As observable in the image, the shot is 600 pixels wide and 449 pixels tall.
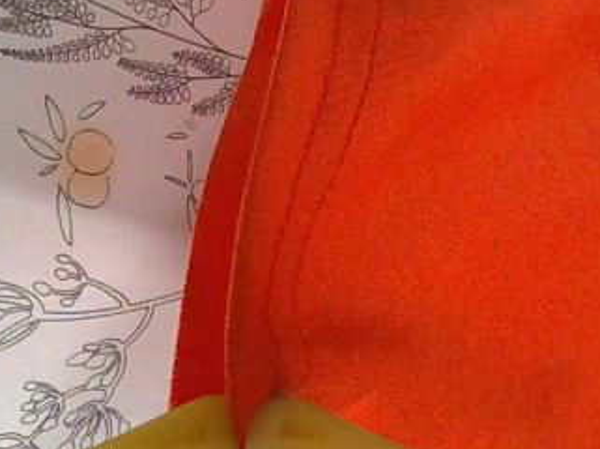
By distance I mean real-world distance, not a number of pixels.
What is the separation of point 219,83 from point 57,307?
64 millimetres

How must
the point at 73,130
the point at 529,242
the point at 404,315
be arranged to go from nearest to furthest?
the point at 73,130, the point at 404,315, the point at 529,242

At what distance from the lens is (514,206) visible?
211mm

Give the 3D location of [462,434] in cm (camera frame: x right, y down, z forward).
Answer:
(4.3, 5.6, 20.6)

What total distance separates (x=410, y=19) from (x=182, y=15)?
57 millimetres

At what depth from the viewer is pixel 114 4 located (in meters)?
0.156

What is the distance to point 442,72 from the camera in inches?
7.28

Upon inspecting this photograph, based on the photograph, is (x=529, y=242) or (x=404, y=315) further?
(x=529, y=242)

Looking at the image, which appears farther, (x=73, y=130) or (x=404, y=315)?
(x=404, y=315)

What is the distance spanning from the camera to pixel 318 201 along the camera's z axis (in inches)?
6.94

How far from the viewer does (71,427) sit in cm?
16.1

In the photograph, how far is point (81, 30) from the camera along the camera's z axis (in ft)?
0.501

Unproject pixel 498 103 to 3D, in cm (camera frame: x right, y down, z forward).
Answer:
(5.3, -3.3, 20.1)

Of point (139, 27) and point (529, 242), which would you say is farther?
point (529, 242)

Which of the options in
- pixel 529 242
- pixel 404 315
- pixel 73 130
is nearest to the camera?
pixel 73 130

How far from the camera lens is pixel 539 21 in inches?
7.77

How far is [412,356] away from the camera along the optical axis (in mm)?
195

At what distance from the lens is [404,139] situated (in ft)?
0.613

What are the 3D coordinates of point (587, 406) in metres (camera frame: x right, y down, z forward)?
(0.088, 0.055, 0.237)

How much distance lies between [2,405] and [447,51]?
13.3 cm

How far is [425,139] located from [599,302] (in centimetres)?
8.8

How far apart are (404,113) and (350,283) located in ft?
0.146

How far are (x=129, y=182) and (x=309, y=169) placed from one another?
42mm
